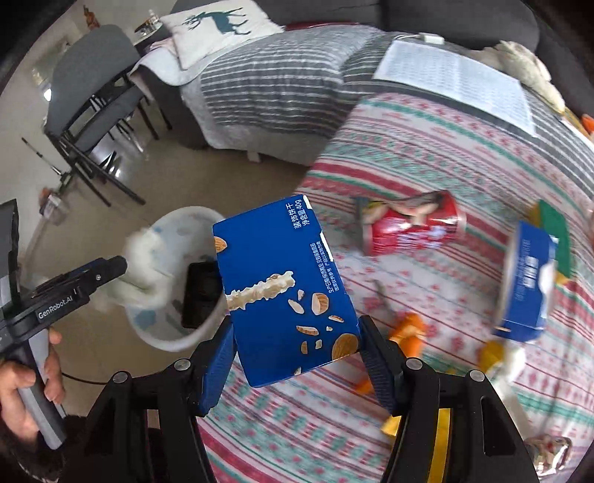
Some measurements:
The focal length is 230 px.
In camera coordinates, the spot at pixel <311, 299> has a depth of 106 mm.
In camera coordinates, the blue biscuit box located at <282, 286> has a depth of 109 mm.
From the spot at pixel <361, 294> to the blue biscuit box located at <282, 286> it is 95 mm.
Between the crushed red can located at <412, 223> and the spot at pixel <194, 185>, the nearer to the camera turns out to be the crushed red can located at <412, 223>.
The distance of the crushed red can located at <412, 223> from the spot at pixel <311, 299> is about 97 mm.
From where the picture was taken, the spot at pixel <303, 252> is about 114 mm away.
Looking through the camera, the spot at pixel <361, 294> is about 182 mm away.
